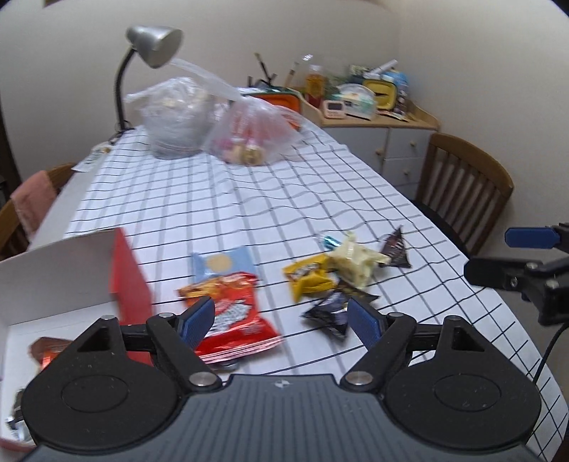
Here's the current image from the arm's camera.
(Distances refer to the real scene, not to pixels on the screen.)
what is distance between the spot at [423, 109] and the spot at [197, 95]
98.9 cm.
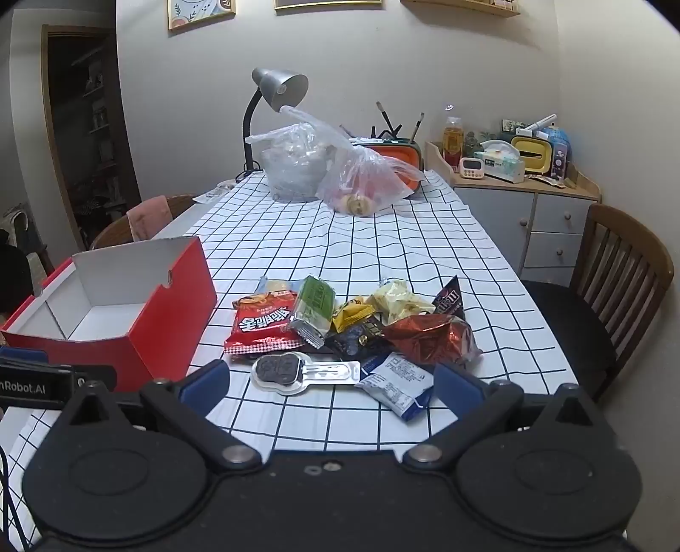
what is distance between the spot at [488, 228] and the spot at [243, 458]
100.5 cm.
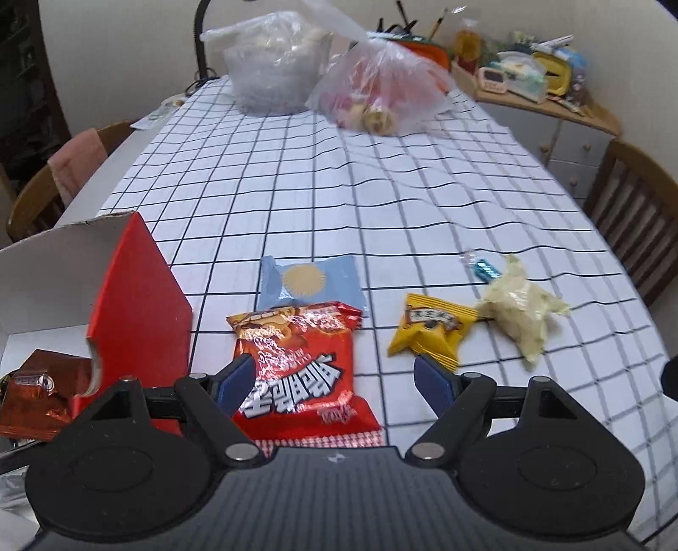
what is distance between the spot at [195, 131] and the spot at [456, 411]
62.0 cm.
